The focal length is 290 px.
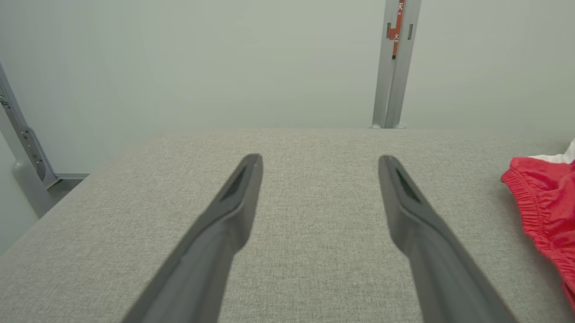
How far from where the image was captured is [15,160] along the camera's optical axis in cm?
66.4

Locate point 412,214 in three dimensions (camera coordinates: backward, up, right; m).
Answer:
(-0.078, -0.015, 0.035)

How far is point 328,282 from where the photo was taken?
229 millimetres

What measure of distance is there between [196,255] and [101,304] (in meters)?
0.221

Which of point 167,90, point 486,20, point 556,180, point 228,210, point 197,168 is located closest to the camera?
point 228,210

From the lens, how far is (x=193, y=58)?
72.3 cm

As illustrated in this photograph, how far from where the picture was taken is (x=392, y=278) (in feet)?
0.744

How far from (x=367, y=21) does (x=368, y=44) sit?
0.052 meters

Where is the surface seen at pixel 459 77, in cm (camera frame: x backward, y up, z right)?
(-69.0, 21.6, 44.1)

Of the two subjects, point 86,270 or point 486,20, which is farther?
point 486,20

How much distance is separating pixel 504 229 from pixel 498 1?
2.006ft

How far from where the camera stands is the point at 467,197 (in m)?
0.297

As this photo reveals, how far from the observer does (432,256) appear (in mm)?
67

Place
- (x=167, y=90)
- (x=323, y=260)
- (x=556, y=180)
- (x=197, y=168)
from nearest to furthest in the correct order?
1. (x=323, y=260)
2. (x=556, y=180)
3. (x=197, y=168)
4. (x=167, y=90)

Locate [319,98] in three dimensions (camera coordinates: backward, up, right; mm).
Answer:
(-752, 168, 87)

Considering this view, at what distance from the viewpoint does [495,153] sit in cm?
37.5

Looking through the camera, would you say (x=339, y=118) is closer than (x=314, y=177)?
No

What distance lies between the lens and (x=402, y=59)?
0.682 m

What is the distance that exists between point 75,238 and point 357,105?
64.7 centimetres

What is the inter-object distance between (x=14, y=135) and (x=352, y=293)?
803 mm

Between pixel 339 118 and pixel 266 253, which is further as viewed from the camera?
pixel 339 118

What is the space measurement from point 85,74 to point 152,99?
0.175 meters

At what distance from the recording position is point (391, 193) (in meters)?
0.091
